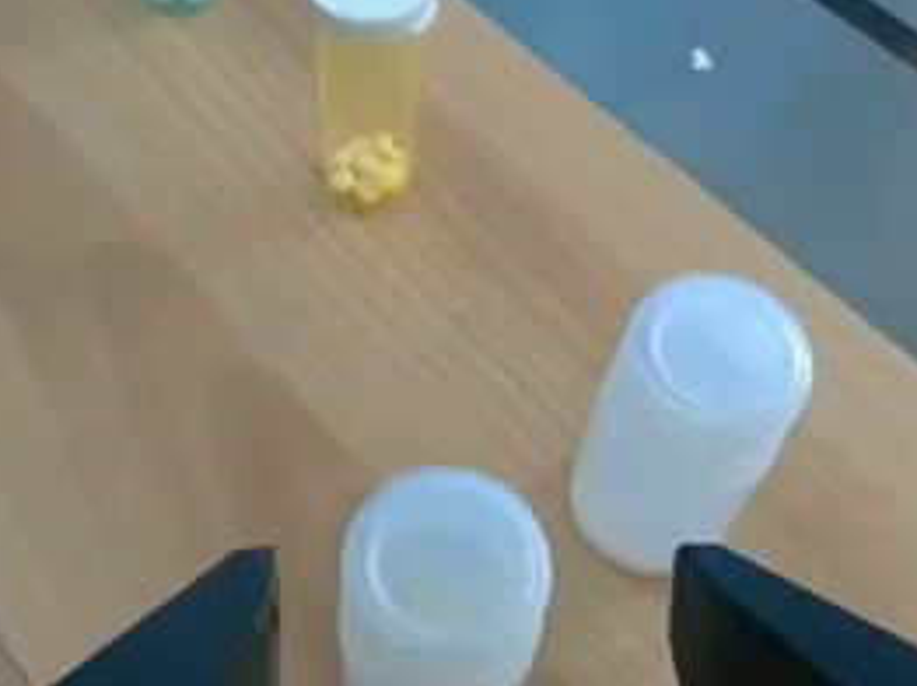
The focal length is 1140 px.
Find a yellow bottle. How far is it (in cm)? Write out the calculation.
Pixel: (376, 5)
Endpoints: (320, 73), (421, 73)
Size in pixels = 421 - 320 = 101 px
Actual size ≈ 2.2 cm
Distance from the camera = focal length * actual size / size in pixels = 1140 * 2.2 / 101 = 24.8 cm
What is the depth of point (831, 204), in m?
1.58
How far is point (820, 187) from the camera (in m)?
1.60
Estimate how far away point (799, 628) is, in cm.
8.5
